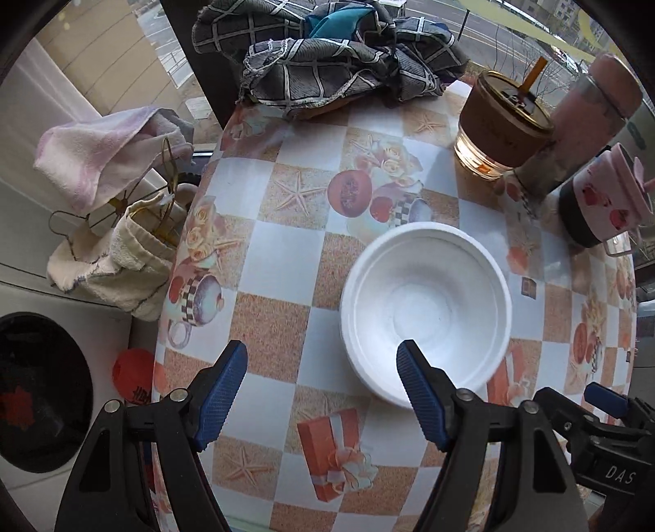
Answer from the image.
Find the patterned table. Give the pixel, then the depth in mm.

(286, 323), 197 mm

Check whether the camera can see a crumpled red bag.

No.

